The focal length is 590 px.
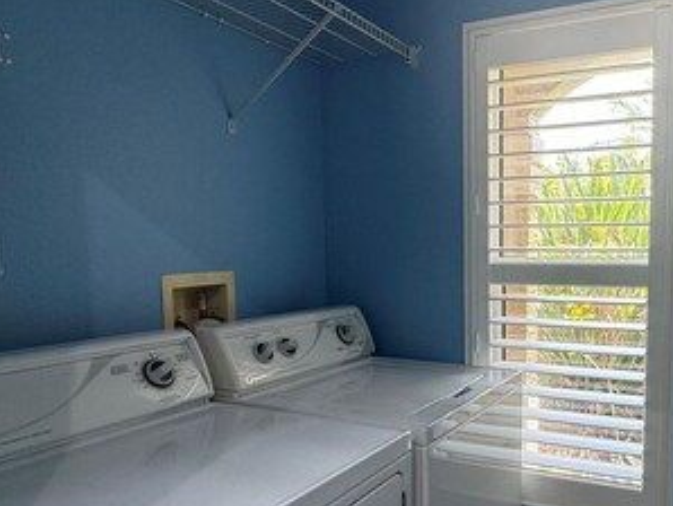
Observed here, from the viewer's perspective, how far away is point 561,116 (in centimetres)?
190

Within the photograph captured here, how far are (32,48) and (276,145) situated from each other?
822 mm

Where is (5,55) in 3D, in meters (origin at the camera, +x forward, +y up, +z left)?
(1.61, 0.43, 0.71)

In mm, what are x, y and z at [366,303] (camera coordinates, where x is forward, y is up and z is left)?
(2371, -212, -147)

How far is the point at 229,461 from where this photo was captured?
1213 mm

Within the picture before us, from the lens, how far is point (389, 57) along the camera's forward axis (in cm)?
230

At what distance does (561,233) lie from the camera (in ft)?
6.26

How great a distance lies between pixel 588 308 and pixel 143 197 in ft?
4.63

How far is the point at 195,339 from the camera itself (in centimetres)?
175

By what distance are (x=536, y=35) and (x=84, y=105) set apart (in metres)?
1.35

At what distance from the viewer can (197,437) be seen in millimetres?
1395

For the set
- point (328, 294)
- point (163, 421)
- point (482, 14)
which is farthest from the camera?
point (328, 294)

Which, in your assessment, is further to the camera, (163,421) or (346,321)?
(346,321)

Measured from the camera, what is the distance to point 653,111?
1712 mm

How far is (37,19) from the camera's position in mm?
1672

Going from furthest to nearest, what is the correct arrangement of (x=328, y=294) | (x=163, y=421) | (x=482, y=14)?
(x=328, y=294), (x=482, y=14), (x=163, y=421)

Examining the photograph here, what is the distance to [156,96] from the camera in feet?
6.31

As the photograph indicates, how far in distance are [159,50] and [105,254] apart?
0.61m

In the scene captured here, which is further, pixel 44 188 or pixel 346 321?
pixel 346 321

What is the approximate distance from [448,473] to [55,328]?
3.46 feet

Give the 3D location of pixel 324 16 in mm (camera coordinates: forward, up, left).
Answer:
(2118, 771, 5)

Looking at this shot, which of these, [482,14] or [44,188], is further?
[482,14]

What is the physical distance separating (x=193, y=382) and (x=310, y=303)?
0.81 m
